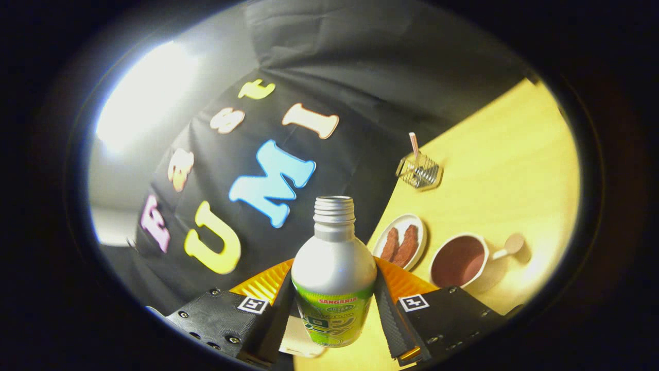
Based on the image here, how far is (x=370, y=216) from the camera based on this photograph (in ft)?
2.201

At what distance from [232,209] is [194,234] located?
0.272 meters

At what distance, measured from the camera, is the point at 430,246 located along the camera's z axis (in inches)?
12.02

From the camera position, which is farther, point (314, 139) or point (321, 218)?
point (314, 139)

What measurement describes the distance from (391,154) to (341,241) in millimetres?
753

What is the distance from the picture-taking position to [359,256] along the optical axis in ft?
0.339

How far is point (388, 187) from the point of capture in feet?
2.343

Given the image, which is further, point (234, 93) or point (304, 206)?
point (234, 93)

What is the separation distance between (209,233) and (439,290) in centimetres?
80.4

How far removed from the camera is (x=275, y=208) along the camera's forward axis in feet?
2.088

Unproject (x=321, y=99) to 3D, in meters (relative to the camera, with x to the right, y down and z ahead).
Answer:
(-0.073, -0.610, 0.831)

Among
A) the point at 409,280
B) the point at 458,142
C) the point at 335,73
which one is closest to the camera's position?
the point at 409,280

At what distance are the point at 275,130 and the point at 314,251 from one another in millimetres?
800

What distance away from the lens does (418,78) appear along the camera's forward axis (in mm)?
501

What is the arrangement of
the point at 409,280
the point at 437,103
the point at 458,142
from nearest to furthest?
the point at 409,280 < the point at 458,142 < the point at 437,103

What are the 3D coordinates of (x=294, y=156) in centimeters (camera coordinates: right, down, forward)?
(-17.5, -17.9, 70.9)

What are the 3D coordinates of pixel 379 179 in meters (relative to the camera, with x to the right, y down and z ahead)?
(0.199, -0.063, 0.720)

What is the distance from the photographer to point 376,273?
0.107 m

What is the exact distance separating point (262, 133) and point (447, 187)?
0.803 metres

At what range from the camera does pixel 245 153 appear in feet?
2.279

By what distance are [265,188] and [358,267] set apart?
2.092 feet

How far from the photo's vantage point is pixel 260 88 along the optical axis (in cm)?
84.1

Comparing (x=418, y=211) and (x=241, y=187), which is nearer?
(x=418, y=211)
